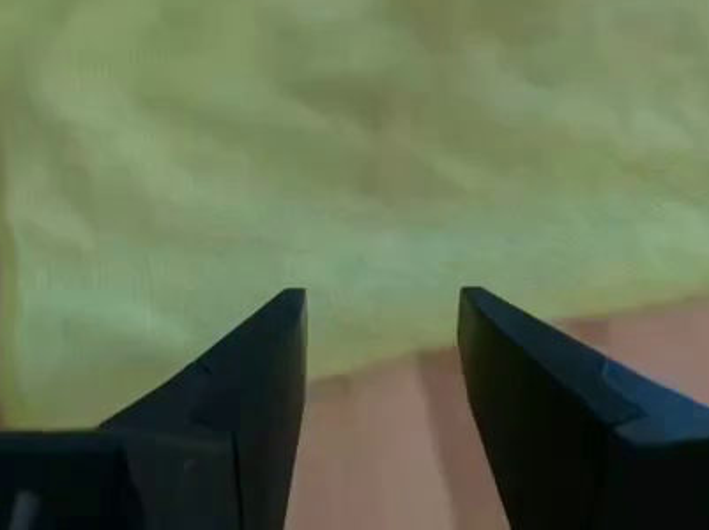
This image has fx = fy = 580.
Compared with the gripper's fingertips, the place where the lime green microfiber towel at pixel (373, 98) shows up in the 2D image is higher.
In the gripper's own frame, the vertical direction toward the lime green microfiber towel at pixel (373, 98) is up.
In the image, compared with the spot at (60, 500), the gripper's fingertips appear higher.
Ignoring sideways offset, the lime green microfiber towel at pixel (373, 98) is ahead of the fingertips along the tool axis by 75 mm.
